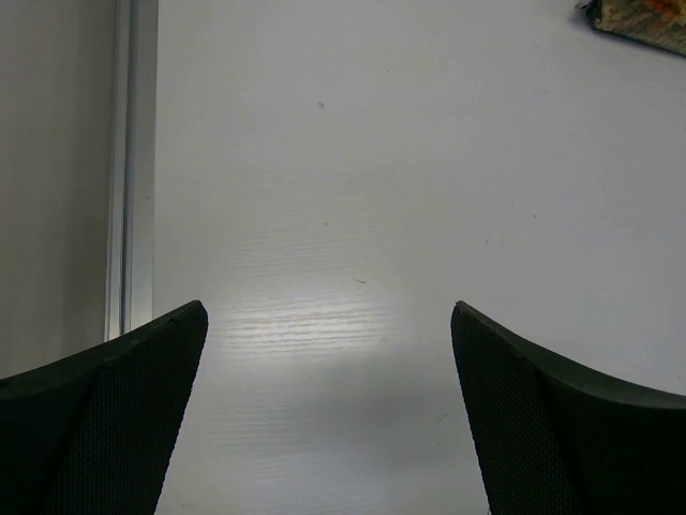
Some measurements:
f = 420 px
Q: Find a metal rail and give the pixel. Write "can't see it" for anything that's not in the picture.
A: 130,162
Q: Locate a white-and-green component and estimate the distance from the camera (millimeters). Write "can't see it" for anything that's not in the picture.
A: can't see it
